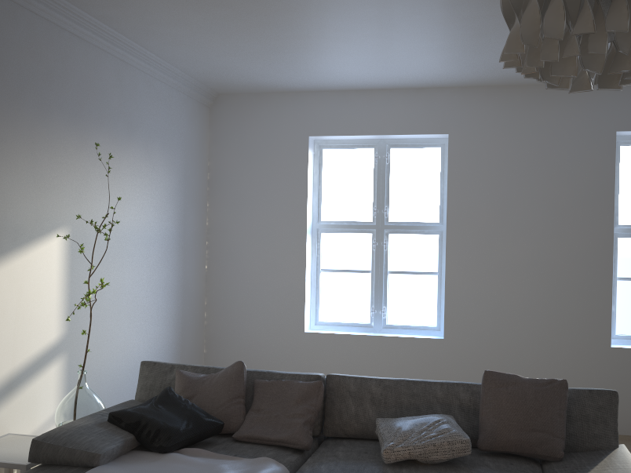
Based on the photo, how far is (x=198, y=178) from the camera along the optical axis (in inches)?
241

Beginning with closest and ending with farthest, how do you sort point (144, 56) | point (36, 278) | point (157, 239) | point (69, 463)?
point (69, 463)
point (36, 278)
point (144, 56)
point (157, 239)

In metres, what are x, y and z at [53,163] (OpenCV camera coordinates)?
(-1.52, -0.42, 4.08)

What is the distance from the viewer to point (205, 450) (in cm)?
319

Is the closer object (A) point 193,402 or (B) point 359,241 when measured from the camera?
(A) point 193,402

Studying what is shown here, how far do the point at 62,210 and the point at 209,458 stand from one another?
185cm

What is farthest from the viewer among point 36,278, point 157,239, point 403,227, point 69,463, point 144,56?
point 403,227

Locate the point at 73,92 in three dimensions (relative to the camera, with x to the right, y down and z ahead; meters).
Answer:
(-1.47, -0.87, 4.26)

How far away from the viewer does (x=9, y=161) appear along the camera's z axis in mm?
3696

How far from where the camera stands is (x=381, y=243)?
6.13 metres

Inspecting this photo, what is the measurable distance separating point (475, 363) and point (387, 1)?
3.11 m

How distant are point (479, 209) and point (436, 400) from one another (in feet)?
8.39

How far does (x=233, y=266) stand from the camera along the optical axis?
6.23 metres

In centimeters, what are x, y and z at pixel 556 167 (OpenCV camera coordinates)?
(195, -56, 560)

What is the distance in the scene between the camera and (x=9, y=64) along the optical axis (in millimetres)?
3701

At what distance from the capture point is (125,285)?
4.90m

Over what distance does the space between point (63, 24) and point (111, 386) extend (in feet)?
7.65

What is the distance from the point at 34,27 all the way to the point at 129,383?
245 centimetres

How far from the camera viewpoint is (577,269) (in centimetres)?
554

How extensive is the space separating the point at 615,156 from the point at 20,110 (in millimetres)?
4316

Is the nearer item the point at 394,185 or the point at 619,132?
the point at 619,132

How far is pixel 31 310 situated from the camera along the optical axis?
3881mm
